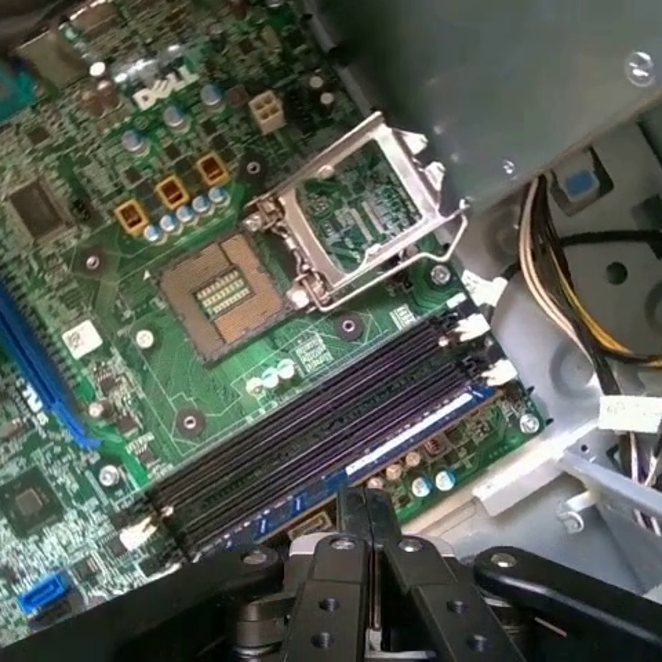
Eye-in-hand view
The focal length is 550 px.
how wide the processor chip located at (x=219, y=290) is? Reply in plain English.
I'd put it at 3.9 cm.

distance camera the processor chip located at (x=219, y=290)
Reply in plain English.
It's roughly 22.0 cm from the lens.

